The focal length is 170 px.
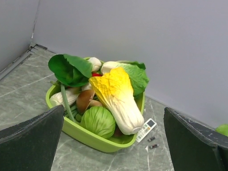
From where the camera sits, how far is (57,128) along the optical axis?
0.136 m

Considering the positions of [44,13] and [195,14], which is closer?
[195,14]

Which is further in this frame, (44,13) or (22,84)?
(44,13)

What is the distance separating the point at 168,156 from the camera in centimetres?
60.0

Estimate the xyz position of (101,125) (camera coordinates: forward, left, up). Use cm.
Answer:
(45.4, 3.3, -10.6)

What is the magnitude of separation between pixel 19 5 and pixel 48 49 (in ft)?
0.843

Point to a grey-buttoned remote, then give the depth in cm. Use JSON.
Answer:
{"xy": [146, 130], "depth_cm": 62.2}

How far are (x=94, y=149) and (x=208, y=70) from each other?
582 millimetres

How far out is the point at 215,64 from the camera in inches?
28.38

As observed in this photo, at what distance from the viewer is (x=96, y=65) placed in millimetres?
639

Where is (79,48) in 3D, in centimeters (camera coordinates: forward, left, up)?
(75.3, 14.5, 15.5)

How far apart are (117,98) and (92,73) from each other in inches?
6.99

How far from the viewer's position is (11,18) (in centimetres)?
51.7

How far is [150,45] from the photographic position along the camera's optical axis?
0.708m

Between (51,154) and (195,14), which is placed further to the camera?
(195,14)

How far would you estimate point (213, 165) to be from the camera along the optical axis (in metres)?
0.072

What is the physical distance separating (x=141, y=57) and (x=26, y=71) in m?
0.443

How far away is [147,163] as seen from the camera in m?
0.539
